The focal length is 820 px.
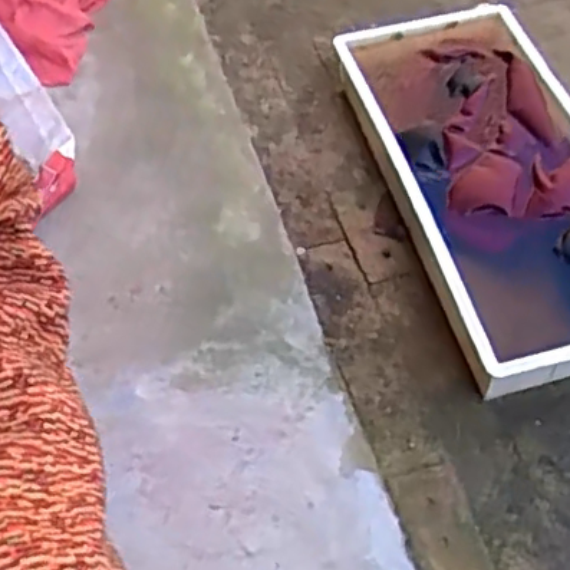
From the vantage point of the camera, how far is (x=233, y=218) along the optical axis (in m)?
1.46

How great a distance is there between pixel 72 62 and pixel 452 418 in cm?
105.5

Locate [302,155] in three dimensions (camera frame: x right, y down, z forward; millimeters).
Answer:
(35, -258, 1620)

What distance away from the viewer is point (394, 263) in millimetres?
1488

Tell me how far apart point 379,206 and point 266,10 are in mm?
632

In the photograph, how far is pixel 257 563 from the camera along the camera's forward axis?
3.794 ft

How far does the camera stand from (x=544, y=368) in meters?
1.24

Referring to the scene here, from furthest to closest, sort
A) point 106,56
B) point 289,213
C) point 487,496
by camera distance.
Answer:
point 106,56
point 289,213
point 487,496

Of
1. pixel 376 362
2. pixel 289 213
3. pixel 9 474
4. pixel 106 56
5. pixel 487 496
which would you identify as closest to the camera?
pixel 9 474

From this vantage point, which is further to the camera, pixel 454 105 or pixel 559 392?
pixel 454 105

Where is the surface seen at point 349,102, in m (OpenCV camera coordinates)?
(0.131, -0.370, 1.639)

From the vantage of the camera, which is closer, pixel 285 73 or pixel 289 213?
pixel 289 213

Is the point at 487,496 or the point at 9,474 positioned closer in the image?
the point at 9,474

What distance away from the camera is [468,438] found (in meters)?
1.28

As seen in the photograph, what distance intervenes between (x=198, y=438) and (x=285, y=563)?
226 mm

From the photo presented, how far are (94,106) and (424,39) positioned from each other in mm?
701

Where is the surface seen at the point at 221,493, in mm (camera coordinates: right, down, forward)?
(-92, 304, 1211)

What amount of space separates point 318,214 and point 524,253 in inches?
15.61

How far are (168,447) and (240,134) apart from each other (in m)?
0.64

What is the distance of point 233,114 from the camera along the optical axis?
160.8 cm

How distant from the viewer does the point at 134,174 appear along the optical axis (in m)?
1.52

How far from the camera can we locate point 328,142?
1.65 meters

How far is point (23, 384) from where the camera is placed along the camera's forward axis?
1.017 ft
